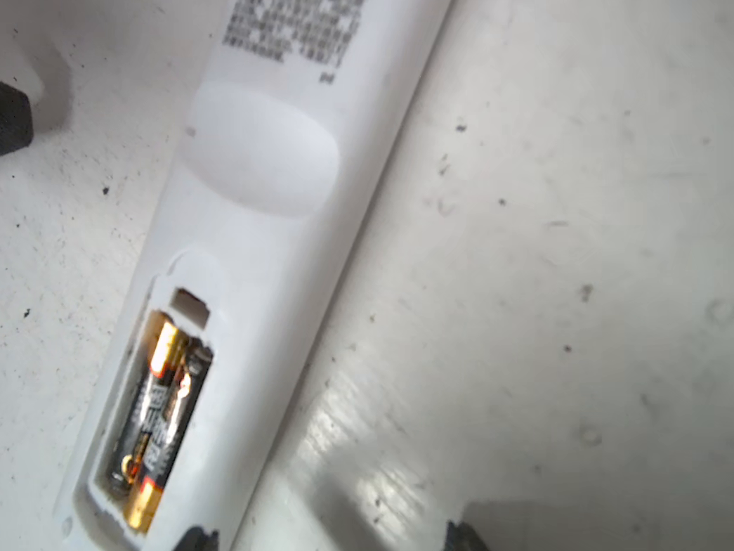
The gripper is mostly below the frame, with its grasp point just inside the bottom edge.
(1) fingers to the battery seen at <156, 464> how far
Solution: 43 mm
